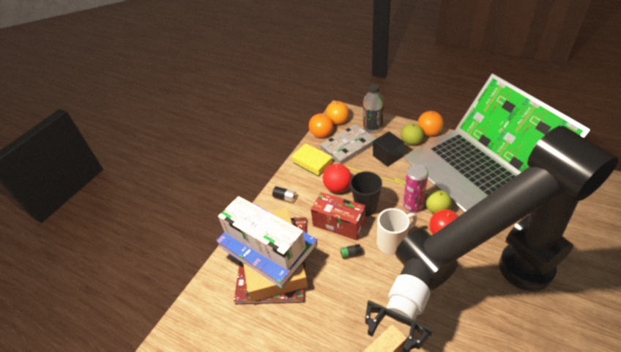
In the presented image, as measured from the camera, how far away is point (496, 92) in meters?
1.22

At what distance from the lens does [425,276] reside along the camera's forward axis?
2.736 feet

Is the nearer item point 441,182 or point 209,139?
point 441,182

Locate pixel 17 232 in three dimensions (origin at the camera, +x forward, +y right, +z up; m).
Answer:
(2.083, -1.449, -0.277)

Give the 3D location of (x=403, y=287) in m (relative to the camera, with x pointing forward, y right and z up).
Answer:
(0.816, 0.179, -0.215)

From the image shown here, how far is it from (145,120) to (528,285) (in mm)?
2344

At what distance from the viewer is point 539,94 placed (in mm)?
2463

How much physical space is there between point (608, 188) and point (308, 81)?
6.362 feet

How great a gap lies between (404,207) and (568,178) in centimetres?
49.1

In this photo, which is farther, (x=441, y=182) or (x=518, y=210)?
(x=441, y=182)

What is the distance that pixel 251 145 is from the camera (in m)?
2.37

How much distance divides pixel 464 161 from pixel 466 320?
1.572ft

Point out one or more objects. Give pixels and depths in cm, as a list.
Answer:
- bottle [373,110]: 128.4 cm
- mug [394,224]: 106.1 cm
- box [338,215]: 104.5 cm
- battery [284,193]: 116.7 cm

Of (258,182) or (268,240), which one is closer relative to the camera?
(268,240)

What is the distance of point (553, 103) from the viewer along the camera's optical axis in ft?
7.85

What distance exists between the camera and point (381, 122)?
4.369ft

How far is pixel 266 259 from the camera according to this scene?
0.96 m

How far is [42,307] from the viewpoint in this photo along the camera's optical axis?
177.9 cm
